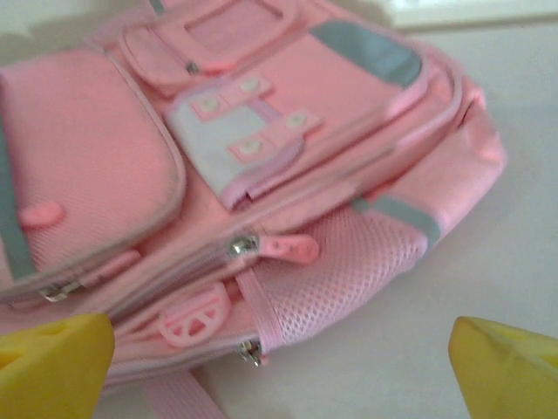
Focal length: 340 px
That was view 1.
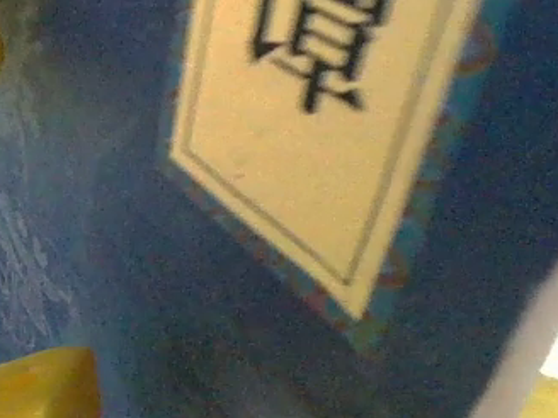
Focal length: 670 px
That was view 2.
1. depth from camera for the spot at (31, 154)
109 mm.
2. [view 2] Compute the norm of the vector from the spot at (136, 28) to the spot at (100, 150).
21 mm.
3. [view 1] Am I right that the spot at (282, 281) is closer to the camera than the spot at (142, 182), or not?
Yes.
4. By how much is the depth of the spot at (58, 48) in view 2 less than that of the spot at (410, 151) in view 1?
100 mm.
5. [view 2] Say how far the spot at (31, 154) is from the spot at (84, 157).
17 mm.
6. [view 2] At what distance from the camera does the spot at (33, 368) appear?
85 mm.
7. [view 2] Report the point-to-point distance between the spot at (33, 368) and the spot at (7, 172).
48 mm.
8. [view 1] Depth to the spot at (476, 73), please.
311 mm.
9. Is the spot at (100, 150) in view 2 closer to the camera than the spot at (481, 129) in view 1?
Yes.
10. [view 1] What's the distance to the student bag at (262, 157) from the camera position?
197 mm.
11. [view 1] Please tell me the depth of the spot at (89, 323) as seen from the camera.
84 mm.
